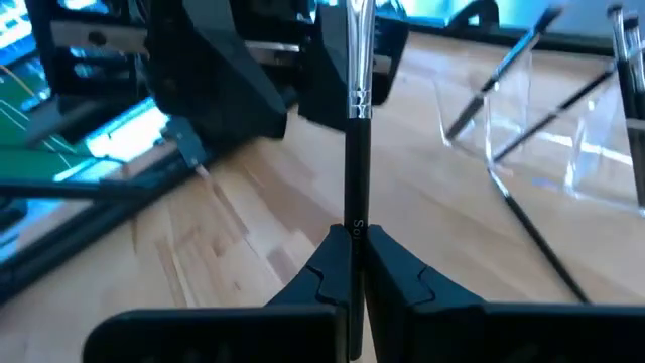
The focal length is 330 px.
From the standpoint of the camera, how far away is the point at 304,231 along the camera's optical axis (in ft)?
1.095

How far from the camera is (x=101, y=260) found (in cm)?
41.3

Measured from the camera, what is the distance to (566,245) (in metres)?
0.238

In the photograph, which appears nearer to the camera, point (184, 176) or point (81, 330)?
point (81, 330)

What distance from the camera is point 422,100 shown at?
0.418 meters

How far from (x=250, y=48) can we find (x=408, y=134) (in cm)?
25.1

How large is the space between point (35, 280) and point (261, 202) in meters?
0.323

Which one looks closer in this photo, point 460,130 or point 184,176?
point 460,130

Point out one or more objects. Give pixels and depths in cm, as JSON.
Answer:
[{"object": "dark handle", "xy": [358, 224], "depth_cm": 9.8}, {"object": "slim dark brush", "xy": [358, 151], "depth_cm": 9.6}]

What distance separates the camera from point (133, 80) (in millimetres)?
163

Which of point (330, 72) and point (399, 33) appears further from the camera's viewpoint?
point (399, 33)

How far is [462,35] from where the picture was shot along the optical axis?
1.577 ft

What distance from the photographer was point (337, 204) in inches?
13.54

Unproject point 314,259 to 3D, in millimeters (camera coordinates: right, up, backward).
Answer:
(-3, -18, -79)

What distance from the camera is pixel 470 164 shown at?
32.0cm

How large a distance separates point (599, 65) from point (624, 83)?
0.163m

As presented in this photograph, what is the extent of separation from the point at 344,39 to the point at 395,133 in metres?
0.242

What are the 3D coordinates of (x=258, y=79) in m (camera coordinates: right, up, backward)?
(-0.025, 0.037, -0.117)
